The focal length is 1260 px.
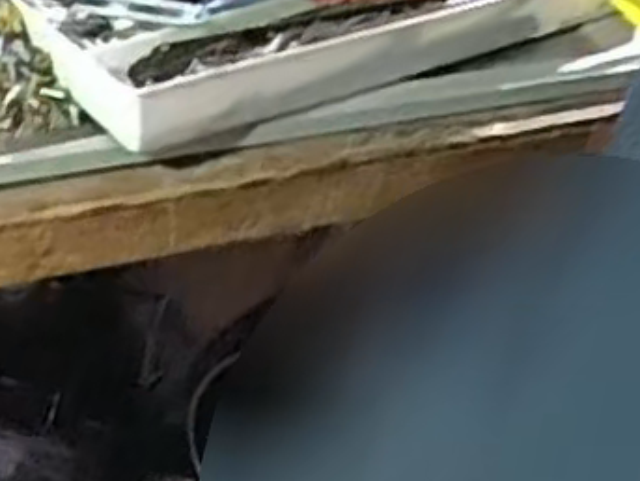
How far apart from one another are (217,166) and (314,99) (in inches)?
1.92

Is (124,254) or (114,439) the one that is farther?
(114,439)

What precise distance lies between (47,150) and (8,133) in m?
0.02

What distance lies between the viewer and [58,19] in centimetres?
51.5

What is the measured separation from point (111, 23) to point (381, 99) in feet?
0.38

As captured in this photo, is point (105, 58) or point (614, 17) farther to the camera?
point (614, 17)

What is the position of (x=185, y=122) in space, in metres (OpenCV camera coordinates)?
(-0.052, -0.046, 0.482)

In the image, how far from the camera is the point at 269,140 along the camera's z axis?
0.50 meters

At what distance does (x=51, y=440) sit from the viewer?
76.3 centimetres

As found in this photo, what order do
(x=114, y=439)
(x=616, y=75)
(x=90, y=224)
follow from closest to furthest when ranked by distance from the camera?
(x=90, y=224) → (x=616, y=75) → (x=114, y=439)

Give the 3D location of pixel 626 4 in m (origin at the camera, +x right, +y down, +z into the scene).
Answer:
(0.131, -0.102, 0.561)

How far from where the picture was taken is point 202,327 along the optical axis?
2.748ft

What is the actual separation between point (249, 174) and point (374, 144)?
0.05 metres

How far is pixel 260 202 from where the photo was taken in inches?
19.59

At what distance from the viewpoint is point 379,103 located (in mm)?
519

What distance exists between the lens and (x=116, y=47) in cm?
50.1

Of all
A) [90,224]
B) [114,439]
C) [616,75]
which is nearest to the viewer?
[90,224]

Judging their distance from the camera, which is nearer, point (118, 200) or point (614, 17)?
point (118, 200)

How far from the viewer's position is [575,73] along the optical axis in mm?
552

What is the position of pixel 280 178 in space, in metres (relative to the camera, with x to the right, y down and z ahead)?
(-0.016, -0.025, 0.496)

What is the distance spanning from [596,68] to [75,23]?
8.77 inches

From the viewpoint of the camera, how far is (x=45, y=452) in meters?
0.76

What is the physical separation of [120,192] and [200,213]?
34 millimetres
